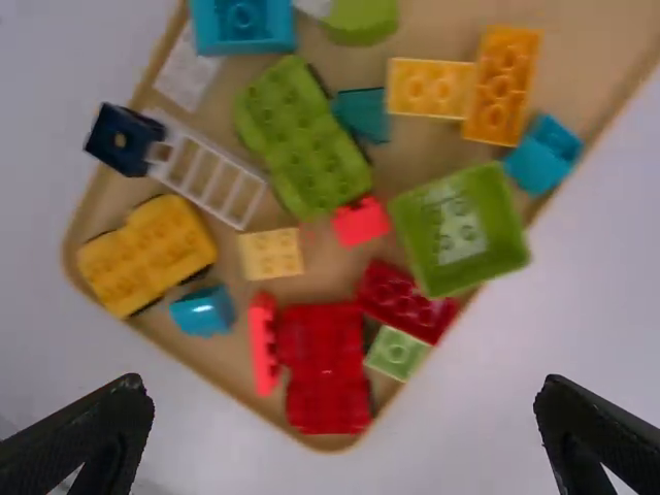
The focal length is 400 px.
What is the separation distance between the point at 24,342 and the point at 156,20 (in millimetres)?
280

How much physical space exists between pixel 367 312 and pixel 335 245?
0.052 m

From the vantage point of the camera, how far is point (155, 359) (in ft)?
1.052

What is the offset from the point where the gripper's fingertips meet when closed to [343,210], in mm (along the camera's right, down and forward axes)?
(3, -60, 157)

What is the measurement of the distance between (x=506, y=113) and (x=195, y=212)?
217 millimetres

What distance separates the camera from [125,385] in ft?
0.278

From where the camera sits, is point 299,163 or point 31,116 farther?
point 31,116

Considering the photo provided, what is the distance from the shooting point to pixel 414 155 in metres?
0.266

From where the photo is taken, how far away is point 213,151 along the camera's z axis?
0.266 metres

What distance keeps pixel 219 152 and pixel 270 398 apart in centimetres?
18.7

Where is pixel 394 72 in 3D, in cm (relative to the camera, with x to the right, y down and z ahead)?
(3.3, -10.6, 23.7)

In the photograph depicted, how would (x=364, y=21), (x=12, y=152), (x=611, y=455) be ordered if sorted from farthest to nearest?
(x=12, y=152) > (x=364, y=21) > (x=611, y=455)

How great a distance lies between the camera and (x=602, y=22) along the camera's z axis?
23.8 cm

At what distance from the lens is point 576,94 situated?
0.247 m

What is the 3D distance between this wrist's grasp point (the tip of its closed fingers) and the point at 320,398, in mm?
195

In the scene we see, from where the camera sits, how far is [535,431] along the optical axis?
0.968 ft

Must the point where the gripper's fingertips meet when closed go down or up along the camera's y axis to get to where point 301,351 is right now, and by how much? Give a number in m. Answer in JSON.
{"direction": "down", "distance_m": 0.034}

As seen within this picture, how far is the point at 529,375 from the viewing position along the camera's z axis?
288mm

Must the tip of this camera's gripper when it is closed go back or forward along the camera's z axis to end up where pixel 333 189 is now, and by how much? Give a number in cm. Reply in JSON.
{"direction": "forward", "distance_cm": 15.8}

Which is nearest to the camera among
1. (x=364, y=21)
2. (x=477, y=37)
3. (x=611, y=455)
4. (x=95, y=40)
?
(x=611, y=455)

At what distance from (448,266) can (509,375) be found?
10.6cm

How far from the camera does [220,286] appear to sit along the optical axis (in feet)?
0.960

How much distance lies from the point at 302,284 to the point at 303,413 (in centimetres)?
9.0

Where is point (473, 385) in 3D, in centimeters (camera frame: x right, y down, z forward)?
(9.9, 9.8, 29.4)

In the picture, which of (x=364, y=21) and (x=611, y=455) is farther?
(x=364, y=21)

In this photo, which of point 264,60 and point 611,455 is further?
point 264,60

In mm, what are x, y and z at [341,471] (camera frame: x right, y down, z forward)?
(2, 177, 322)
